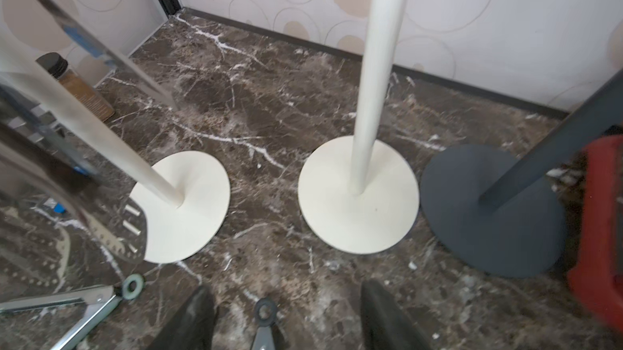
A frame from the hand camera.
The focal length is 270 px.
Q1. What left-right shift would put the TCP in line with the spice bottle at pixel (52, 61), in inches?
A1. I need to move sideways to line up with the spice bottle at pixel (52, 61), and the move is 12.6 inches left.

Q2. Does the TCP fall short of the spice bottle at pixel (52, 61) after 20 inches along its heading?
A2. No.

